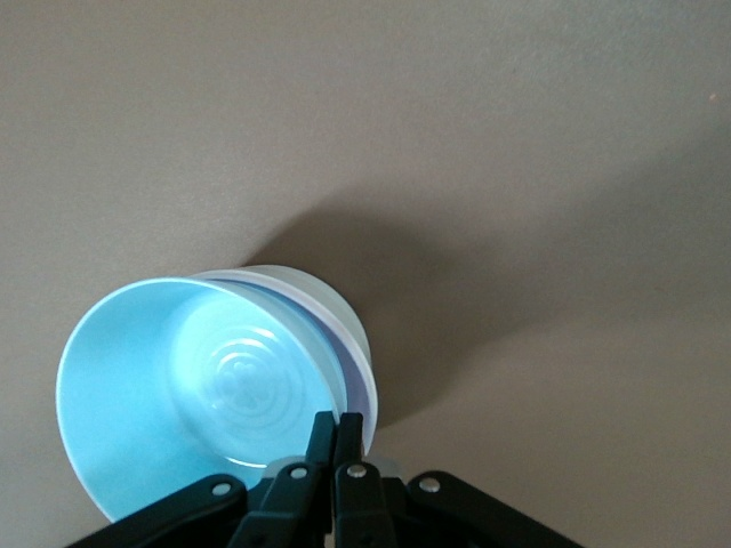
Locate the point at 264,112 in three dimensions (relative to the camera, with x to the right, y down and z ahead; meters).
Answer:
(-0.047, -0.074, 0.199)

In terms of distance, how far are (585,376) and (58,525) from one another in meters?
0.346

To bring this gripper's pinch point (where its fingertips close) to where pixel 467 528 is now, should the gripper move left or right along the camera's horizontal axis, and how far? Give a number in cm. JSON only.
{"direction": "right", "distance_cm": 3.2}

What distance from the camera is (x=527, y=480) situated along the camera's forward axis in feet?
0.750

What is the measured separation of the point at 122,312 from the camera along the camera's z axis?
0.552 ft

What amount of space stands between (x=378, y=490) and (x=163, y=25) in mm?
208

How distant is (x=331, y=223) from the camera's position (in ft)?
0.686

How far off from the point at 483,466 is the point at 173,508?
0.569 ft

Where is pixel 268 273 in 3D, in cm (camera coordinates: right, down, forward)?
(-4.4, -0.1, 19.6)

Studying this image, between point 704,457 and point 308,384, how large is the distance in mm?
190

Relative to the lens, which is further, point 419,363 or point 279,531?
point 419,363

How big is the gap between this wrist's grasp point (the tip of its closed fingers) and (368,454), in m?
0.083

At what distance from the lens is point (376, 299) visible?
0.708ft

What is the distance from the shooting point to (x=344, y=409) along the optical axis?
0.163 metres

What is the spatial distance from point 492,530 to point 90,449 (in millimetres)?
155

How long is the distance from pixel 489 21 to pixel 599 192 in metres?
0.082

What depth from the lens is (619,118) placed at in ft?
0.572

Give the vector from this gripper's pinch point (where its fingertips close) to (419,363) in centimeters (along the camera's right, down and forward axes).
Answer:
(3.7, -1.6, 5.8)

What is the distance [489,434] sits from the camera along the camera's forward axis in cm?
22.6

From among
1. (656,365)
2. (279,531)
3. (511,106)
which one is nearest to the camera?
(279,531)

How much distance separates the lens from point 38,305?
0.823 ft

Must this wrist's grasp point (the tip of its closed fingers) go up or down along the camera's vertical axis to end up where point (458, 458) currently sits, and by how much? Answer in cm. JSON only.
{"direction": "down", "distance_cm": 3.7}

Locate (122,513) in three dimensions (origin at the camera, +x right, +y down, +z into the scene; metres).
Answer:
(-0.094, 0.091, 0.168)

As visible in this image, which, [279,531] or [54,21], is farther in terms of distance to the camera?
[54,21]

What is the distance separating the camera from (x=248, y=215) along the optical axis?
21.5 cm

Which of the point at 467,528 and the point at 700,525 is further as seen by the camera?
the point at 700,525

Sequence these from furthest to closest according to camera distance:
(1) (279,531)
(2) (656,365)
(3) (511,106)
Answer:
(2) (656,365) > (3) (511,106) > (1) (279,531)
